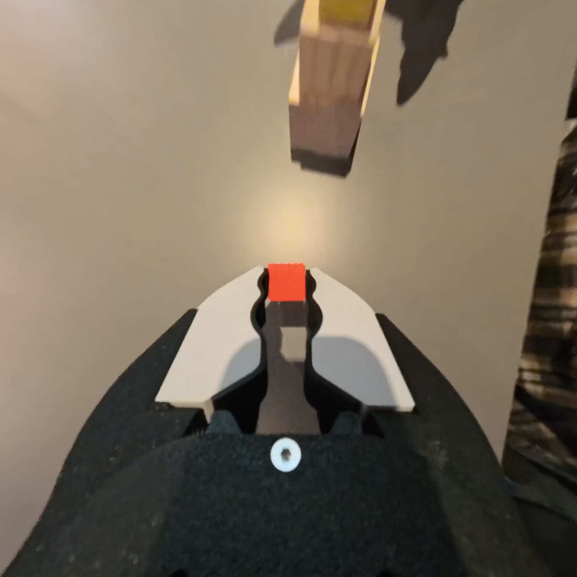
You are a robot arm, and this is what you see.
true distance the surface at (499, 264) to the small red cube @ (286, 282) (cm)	19.0
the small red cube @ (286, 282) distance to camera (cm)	12.8
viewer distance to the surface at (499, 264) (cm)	20.0
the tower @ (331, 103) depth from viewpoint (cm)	15.7
